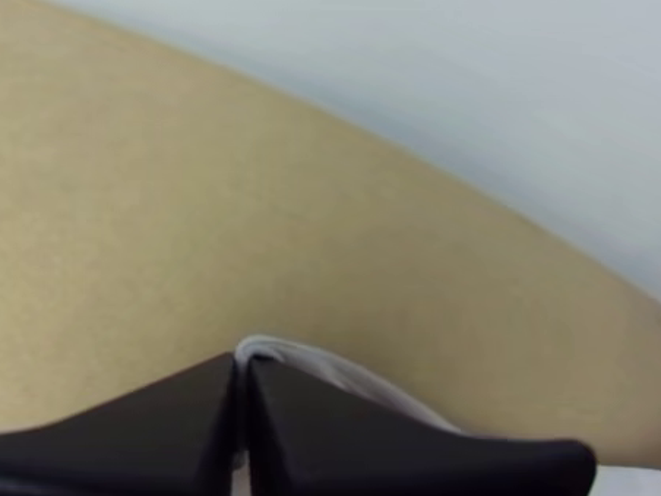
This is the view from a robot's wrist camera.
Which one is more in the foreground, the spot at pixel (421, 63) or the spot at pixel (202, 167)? The spot at pixel (202, 167)
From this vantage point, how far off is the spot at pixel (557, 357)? Approximately 0.416m
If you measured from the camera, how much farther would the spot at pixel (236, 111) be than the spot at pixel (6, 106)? Approximately 0.112m
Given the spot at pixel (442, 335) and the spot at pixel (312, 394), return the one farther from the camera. The spot at pixel (442, 335)
